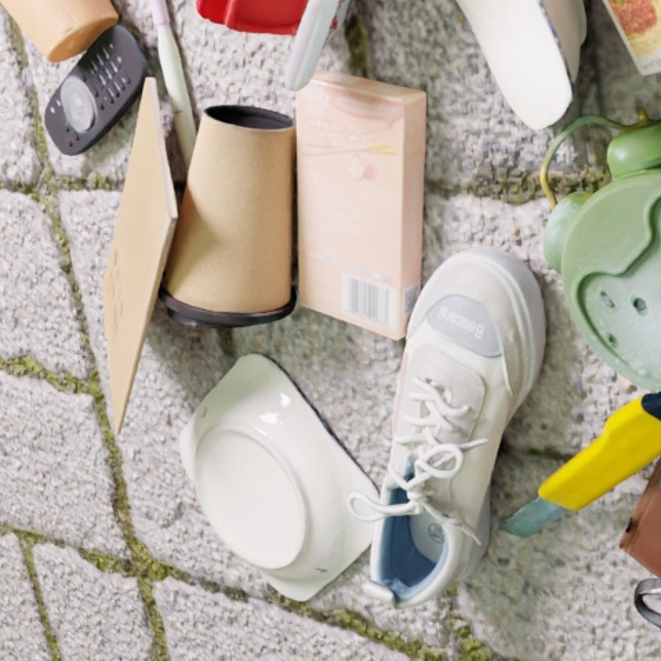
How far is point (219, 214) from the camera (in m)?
0.78
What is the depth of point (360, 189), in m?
0.77
